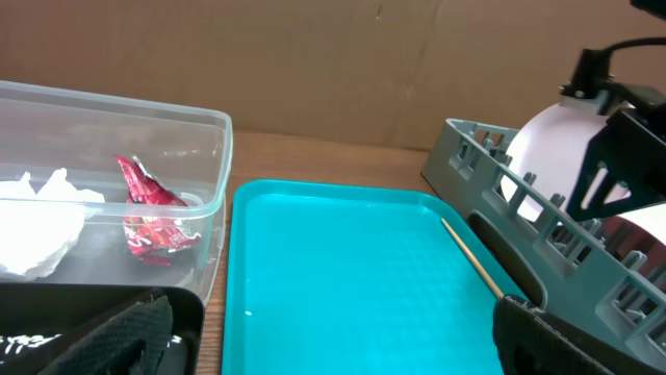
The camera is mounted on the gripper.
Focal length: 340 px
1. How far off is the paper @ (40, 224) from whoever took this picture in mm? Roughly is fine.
Around 209 mm.
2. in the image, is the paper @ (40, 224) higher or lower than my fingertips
Higher.
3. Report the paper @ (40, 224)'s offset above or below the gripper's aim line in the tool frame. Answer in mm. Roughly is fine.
Down: 40 mm.
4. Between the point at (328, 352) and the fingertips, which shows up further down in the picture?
The point at (328, 352).
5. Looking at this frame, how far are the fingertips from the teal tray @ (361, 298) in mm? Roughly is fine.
Around 239 mm.
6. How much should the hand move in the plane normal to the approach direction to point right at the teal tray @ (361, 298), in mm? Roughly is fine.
Right: 27 mm, down: 163 mm.
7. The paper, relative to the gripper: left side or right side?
Left.
